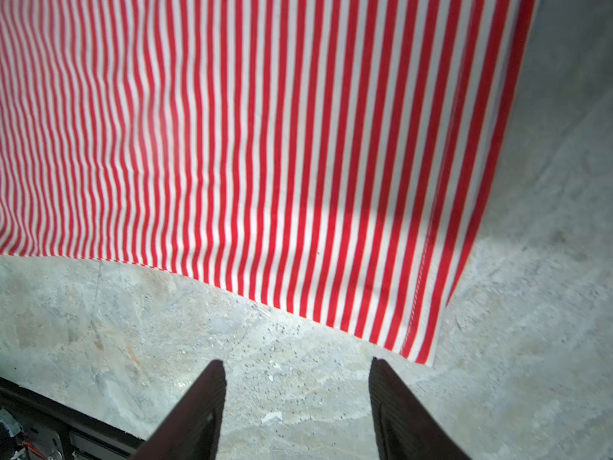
The approach-axis offset between the TCP and the striped cloth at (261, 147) is 10.5 cm.
The sideways and vertical offset from the gripper's axis to the striped cloth is 1.9 cm to the left and 5.6 cm up.
